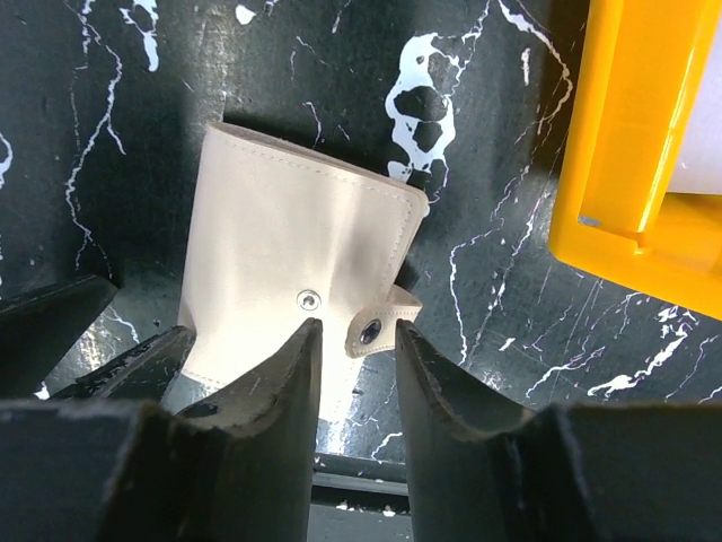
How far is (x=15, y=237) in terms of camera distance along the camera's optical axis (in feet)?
0.569

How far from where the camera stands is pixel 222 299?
165 millimetres

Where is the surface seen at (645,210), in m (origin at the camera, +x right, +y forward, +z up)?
(0.077, 0.120, 0.018)

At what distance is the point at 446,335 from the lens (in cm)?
19.7

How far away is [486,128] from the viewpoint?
152 mm

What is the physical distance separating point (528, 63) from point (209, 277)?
5.18 inches

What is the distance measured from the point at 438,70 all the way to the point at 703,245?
9.6 centimetres

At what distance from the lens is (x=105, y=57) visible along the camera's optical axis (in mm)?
142

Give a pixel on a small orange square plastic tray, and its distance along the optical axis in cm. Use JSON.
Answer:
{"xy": [632, 136], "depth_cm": 11.5}

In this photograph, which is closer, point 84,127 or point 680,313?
point 84,127

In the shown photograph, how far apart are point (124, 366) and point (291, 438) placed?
3.47 inches

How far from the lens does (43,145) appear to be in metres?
0.155

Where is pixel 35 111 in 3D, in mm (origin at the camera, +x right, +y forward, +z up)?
(-113, 150, 56)

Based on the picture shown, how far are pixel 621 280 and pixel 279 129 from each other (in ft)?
0.392

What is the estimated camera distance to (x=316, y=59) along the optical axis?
0.142 meters

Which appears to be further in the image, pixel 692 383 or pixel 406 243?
pixel 692 383

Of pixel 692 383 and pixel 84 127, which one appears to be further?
pixel 692 383

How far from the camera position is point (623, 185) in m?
0.121
